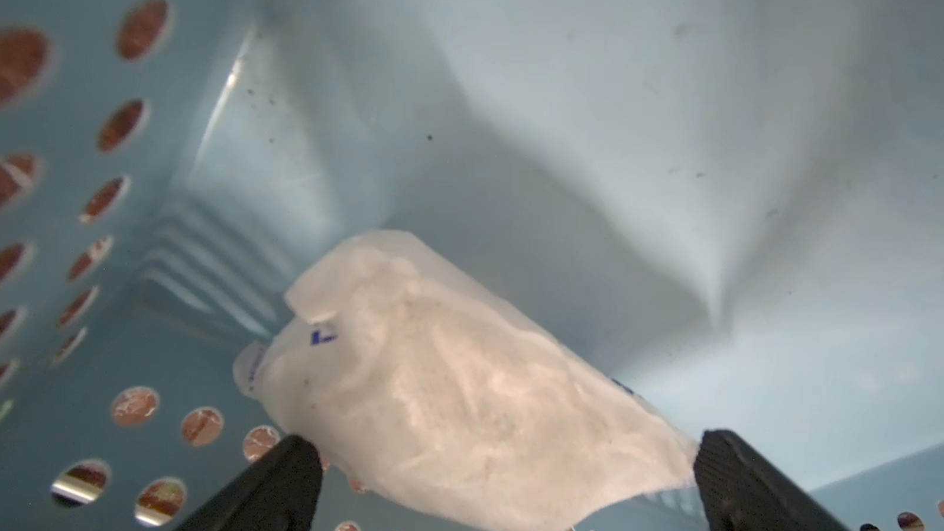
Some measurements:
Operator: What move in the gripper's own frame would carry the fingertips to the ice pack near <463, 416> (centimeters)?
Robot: left 1.0 / up 1.2 / back 0.0
